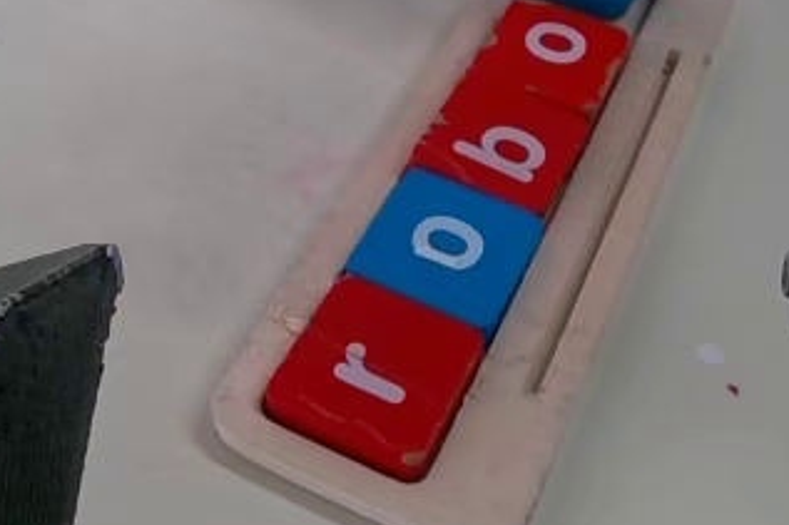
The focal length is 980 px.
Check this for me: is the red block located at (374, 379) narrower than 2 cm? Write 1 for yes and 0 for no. 0
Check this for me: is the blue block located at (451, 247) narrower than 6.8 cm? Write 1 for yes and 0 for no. 1
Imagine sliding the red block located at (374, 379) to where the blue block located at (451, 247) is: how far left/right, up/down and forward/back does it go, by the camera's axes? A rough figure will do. Right: 2 cm, up: 2 cm, forward: 2 cm.
